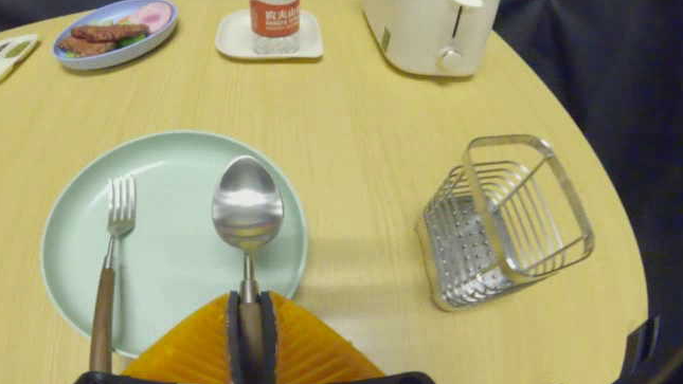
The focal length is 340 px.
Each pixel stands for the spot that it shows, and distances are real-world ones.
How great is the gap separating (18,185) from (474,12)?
21.22 inches

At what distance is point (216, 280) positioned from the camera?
0.229m

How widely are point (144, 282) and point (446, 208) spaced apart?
0.227 meters

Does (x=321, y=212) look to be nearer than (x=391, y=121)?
Yes

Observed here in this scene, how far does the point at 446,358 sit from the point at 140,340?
220 millimetres

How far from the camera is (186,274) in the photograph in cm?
22.8

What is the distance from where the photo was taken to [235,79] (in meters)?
0.371

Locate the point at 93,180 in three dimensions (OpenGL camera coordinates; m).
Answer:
(-0.211, 0.005, -0.239)

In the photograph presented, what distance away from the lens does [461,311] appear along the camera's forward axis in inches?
9.60

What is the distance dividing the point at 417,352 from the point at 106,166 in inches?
12.20

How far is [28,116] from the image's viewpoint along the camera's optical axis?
0.946 feet

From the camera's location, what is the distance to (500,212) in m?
0.298

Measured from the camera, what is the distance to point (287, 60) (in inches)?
15.85

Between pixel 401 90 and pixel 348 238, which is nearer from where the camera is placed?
pixel 348 238

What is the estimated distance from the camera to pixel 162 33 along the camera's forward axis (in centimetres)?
37.9

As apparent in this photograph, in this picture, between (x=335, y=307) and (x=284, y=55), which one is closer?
(x=335, y=307)

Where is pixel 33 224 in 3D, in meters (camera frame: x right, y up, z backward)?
(-0.276, -0.048, -0.218)
